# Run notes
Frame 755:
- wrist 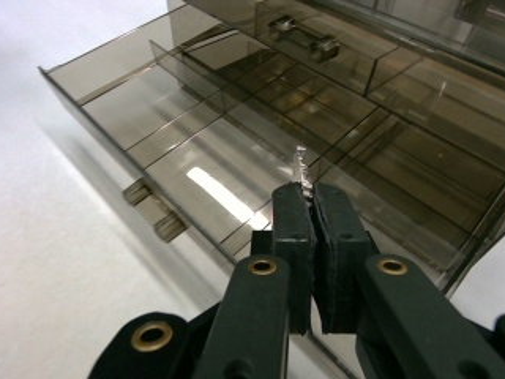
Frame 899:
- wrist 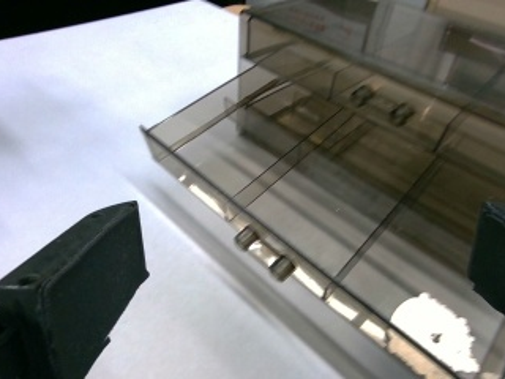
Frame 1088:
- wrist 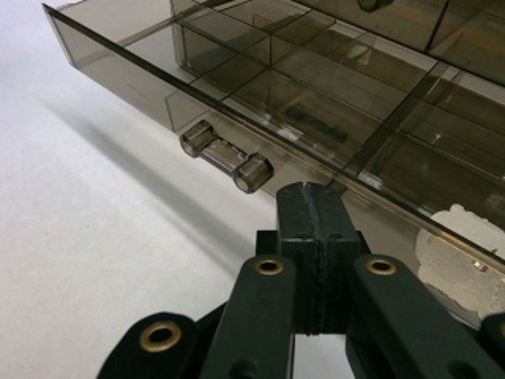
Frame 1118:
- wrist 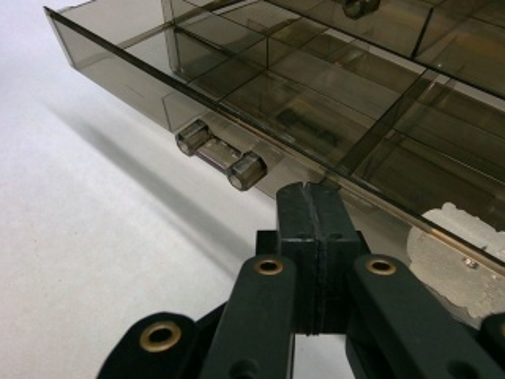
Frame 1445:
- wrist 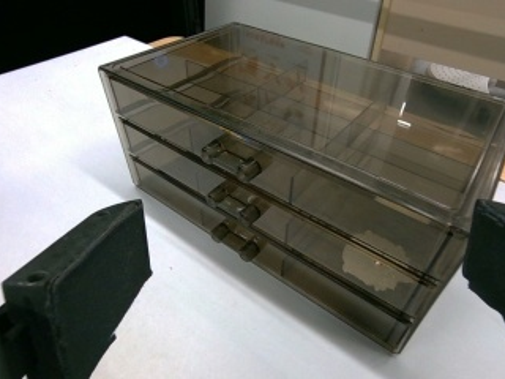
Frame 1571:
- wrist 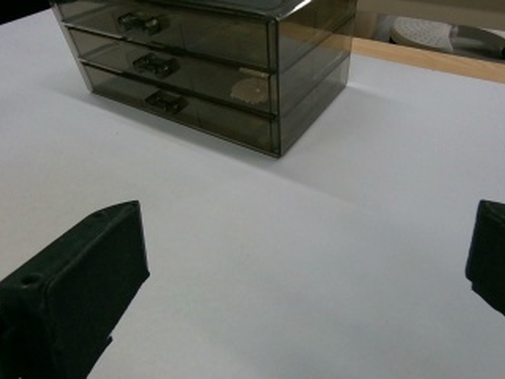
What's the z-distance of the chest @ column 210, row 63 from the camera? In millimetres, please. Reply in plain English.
The chest @ column 210, row 63 sits about 246mm away.
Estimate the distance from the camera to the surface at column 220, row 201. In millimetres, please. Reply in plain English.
239mm.
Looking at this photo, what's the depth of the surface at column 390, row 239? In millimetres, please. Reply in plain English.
The depth is 204mm.
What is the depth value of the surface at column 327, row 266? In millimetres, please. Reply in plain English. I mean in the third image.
Maybe 74mm.
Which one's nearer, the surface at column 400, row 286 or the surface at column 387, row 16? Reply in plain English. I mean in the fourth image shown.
the surface at column 400, row 286
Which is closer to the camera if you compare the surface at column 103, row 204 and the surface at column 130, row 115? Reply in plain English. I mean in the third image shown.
the surface at column 103, row 204
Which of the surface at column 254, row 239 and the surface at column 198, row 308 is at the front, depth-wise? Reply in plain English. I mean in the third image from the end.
The closer one is the surface at column 198, row 308.
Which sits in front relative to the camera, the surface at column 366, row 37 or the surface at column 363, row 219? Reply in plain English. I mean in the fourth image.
Should be the surface at column 363, row 219.
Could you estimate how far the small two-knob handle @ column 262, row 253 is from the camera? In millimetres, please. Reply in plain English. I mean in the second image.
Close to 176mm.
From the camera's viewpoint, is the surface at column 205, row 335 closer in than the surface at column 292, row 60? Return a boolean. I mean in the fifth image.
true
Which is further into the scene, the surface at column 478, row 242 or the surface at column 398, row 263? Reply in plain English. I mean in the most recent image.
The surface at column 398, row 263 is more distant.
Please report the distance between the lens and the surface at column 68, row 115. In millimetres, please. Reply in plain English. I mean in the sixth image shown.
340mm from the camera.
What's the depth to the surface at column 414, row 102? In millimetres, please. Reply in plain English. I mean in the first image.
It's roughly 138mm from the lens.
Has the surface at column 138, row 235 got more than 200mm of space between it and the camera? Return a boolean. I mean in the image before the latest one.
false
